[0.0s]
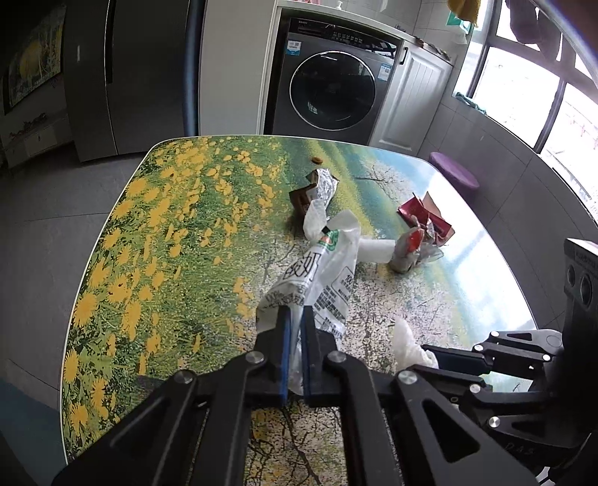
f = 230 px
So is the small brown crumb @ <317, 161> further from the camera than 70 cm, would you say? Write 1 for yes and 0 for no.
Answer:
0
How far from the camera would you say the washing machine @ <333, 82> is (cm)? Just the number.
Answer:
94.8
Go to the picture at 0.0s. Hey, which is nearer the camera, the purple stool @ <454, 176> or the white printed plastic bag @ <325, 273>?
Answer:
white printed plastic bag
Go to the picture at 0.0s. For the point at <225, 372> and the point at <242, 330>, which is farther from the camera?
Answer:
point at <242, 330>
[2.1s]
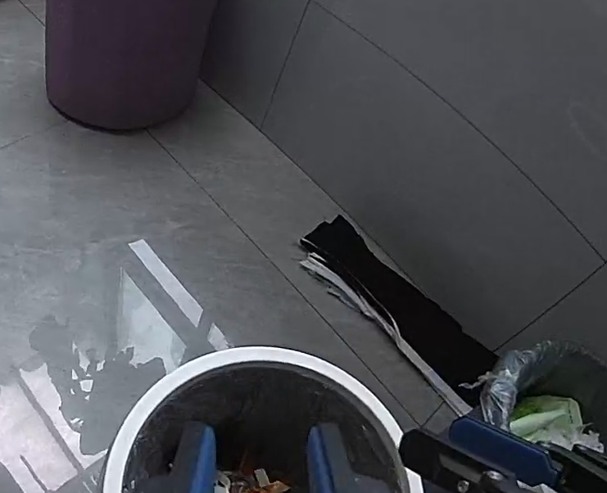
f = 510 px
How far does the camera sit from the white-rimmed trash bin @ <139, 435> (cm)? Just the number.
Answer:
32.0
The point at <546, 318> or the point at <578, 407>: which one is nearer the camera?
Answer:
point at <578, 407>
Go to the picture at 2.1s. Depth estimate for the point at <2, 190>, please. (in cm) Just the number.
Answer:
70.3
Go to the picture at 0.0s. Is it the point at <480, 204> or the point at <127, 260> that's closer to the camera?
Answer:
point at <127, 260>
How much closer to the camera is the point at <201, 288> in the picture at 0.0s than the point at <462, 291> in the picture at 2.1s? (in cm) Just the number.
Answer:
63.2
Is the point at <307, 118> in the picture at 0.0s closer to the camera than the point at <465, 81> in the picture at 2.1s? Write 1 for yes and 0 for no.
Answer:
0
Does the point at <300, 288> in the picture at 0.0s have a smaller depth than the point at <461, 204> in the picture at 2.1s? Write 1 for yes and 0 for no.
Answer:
1
